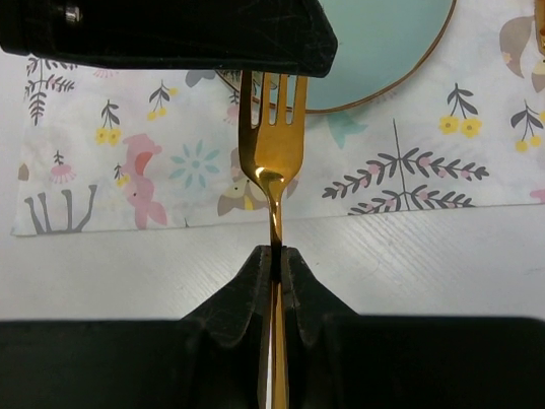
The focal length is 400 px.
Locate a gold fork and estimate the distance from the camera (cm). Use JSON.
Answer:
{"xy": [272, 149], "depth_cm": 13.9}

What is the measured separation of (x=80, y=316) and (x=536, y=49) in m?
0.395

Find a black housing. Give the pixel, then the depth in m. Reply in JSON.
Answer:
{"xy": [157, 17], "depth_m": 0.097}

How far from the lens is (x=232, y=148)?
0.311 metres

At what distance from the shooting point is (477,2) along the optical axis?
285 millimetres

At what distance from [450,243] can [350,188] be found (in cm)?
7.7

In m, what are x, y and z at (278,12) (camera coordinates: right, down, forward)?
(0.002, -0.052, 0.107)

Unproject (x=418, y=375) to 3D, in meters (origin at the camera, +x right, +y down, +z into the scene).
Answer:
(0.011, 0.013, 0.031)

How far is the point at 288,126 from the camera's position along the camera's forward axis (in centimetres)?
13.9

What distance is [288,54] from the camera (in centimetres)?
11.5

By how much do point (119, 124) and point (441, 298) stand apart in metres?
0.284

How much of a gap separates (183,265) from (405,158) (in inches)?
7.19

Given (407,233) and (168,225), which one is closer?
(407,233)

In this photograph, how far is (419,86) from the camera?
28.6cm

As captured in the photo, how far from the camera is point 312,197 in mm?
291

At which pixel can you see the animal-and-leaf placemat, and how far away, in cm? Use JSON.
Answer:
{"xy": [401, 169], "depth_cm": 28.1}

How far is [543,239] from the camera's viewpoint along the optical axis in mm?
256

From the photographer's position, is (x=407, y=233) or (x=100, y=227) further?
(x=100, y=227)

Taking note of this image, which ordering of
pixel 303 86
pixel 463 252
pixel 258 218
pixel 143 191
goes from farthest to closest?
pixel 143 191
pixel 258 218
pixel 463 252
pixel 303 86

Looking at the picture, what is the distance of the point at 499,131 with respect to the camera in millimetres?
270

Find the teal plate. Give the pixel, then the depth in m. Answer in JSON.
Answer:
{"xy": [380, 17], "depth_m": 0.297}
